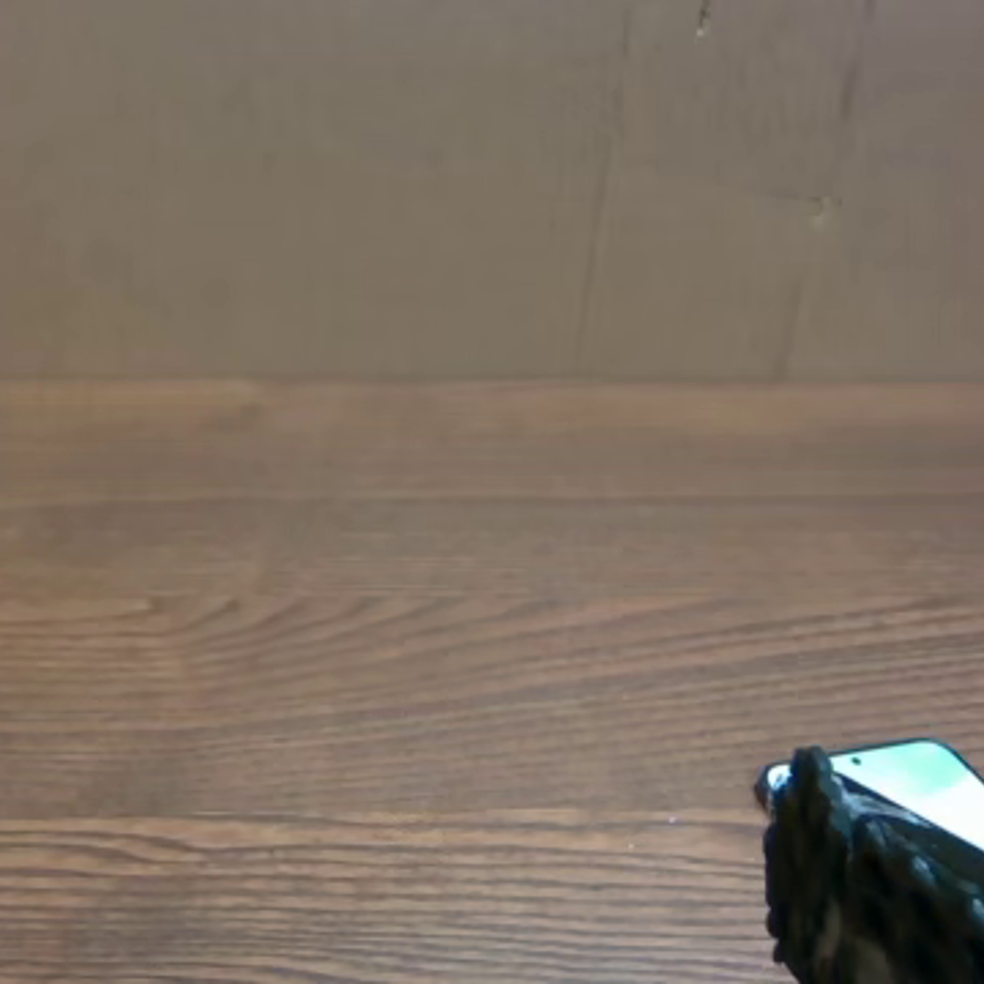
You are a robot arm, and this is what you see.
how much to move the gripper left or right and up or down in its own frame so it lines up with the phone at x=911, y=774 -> The gripper should go 19.3 centimetres to the right and 15.2 centimetres down.
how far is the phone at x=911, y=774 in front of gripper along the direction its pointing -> 16.3 centimetres from the fingertips.
